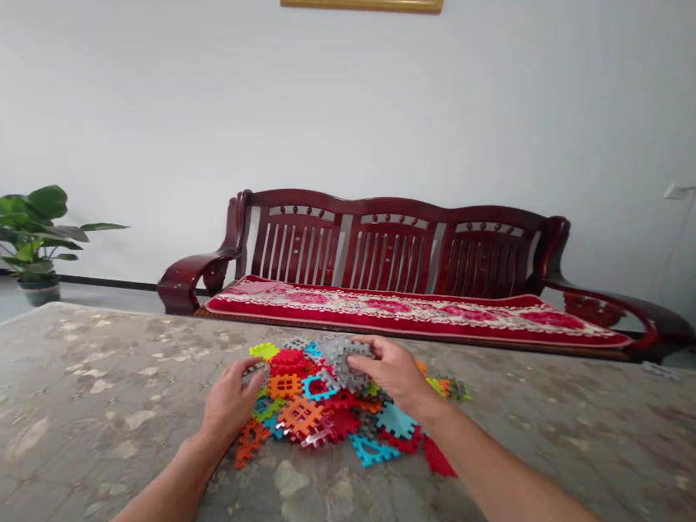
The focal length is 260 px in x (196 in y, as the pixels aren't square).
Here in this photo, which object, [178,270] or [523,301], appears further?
[523,301]

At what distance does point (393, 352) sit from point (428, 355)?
30.8cm

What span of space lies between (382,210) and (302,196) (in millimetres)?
440

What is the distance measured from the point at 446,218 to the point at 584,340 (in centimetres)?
86.9

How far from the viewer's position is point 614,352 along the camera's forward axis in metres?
1.056

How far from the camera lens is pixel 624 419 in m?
0.513

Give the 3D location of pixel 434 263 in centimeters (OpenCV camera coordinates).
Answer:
(46.3, 1.9, 150.4)

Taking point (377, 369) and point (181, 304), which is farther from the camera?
point (181, 304)

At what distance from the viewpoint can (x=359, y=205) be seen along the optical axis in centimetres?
139.0

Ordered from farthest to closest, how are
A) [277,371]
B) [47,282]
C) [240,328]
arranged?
1. [47,282]
2. [240,328]
3. [277,371]

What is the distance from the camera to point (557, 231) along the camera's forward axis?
1452 millimetres

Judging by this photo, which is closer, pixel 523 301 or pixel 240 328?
pixel 240 328

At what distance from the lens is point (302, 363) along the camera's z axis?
45.8 cm

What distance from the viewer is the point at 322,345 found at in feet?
1.268

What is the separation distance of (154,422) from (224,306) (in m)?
0.625

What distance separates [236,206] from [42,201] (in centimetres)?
103.8

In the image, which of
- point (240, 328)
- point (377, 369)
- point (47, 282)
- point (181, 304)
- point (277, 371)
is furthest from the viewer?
point (47, 282)

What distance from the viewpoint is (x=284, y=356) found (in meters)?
0.476

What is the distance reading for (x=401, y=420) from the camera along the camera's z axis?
38.9cm

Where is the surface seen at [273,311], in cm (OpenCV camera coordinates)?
(-27.9, 25.1, 93.1)

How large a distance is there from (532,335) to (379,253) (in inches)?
30.32

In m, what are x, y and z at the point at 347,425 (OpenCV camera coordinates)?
(-0.002, 0.308, 0.363)

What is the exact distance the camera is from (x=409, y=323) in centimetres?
98.6
